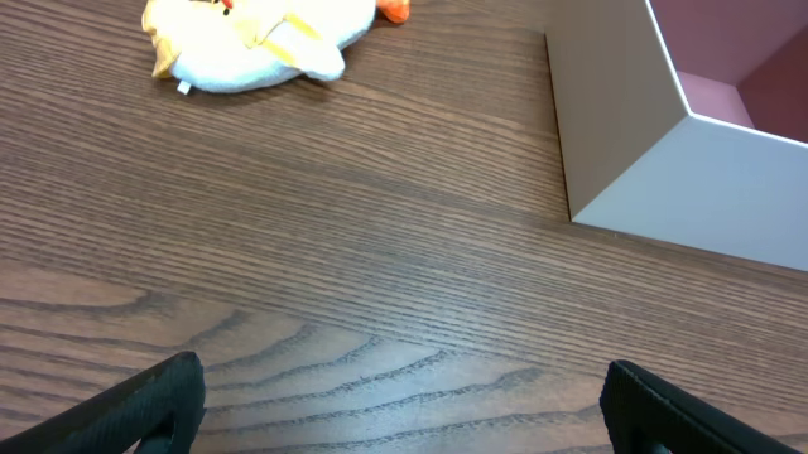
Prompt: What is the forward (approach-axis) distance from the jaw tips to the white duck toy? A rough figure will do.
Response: The white duck toy is 163 mm ahead.

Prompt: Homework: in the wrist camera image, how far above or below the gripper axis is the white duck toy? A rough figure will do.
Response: Nudge it 65 mm up.

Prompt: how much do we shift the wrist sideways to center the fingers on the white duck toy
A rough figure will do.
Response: For the white duck toy: 90 mm left.

